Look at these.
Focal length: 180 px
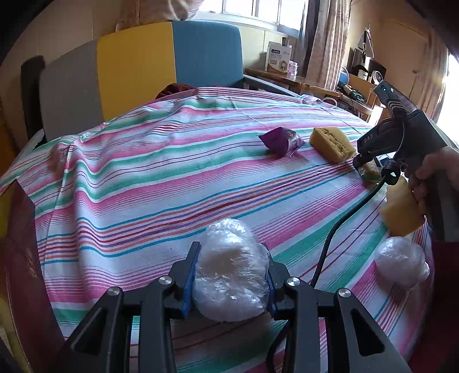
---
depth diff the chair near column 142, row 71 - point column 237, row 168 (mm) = 371
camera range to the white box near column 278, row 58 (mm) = 841
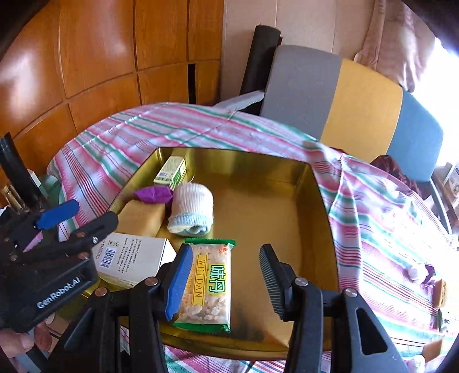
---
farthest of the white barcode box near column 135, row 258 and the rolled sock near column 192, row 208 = rolled sock
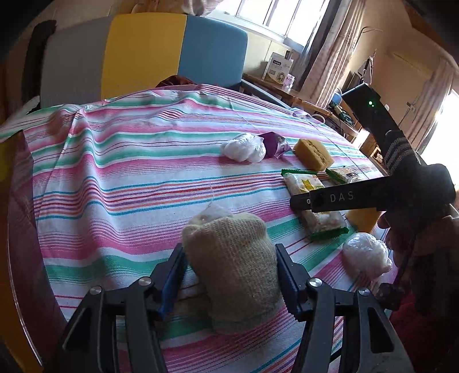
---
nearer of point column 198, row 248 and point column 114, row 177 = point column 198, row 248
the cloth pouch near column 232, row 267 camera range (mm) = 90
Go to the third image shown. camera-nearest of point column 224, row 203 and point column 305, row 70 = point column 224, row 203
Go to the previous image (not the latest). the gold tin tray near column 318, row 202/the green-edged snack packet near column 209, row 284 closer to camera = green-edged snack packet
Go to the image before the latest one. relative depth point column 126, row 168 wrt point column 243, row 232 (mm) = 97
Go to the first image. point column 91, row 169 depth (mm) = 190
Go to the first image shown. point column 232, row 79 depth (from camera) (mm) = 771
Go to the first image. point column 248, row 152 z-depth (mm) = 227
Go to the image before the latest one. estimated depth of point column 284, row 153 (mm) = 382
